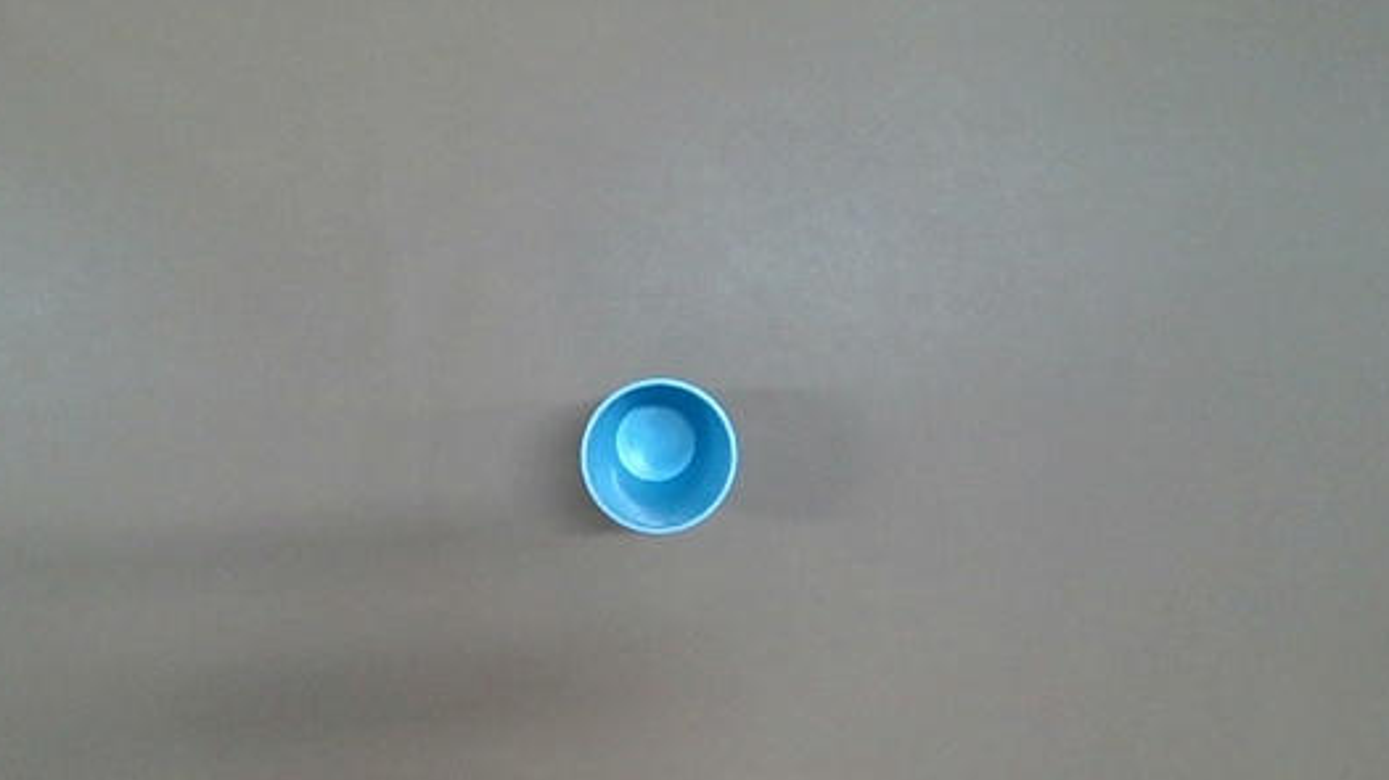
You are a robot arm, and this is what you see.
(1) how wide would u say the light blue cup near (657,445) is
Give it in millimeters. No need to be exact. Answer in a sentence.
Solution: The estimated width of the light blue cup near (657,445) is 90 mm.
